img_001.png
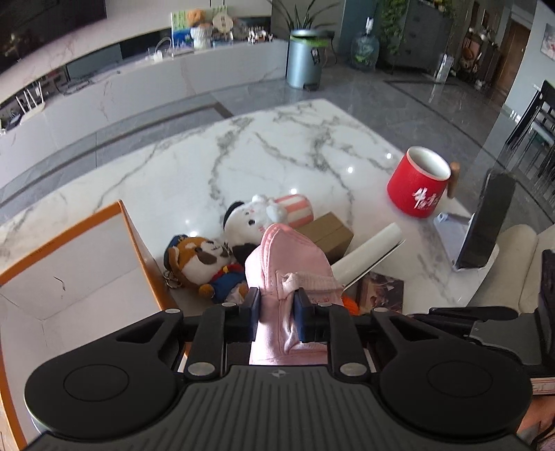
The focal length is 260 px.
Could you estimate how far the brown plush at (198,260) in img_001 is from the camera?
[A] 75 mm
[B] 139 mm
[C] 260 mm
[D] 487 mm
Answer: [C]
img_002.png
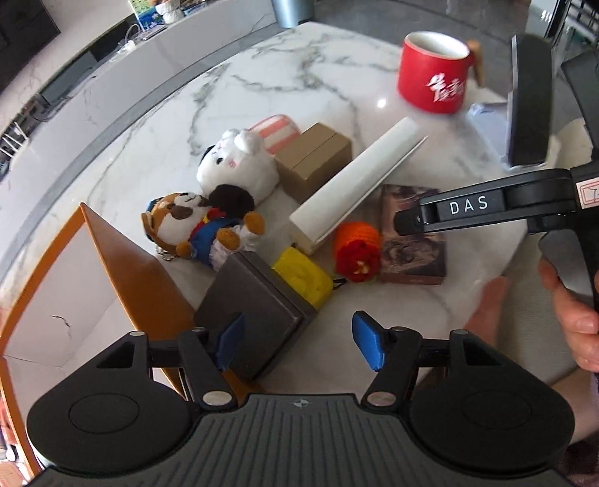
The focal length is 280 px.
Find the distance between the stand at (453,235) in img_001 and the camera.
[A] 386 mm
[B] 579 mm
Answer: [A]
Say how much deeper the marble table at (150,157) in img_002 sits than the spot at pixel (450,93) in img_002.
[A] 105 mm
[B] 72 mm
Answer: [A]
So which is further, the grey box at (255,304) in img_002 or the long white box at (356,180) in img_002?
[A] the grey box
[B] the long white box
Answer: [B]
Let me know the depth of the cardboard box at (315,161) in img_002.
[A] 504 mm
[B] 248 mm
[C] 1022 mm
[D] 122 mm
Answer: [B]
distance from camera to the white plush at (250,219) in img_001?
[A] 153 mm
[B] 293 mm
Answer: [B]
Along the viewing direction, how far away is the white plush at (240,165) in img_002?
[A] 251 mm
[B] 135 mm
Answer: [A]
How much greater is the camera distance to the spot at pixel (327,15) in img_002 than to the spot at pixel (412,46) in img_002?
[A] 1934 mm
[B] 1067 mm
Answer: [B]
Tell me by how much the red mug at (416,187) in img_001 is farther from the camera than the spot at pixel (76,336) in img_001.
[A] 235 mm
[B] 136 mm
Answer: [B]
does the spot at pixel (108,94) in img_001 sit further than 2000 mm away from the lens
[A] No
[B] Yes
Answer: [A]
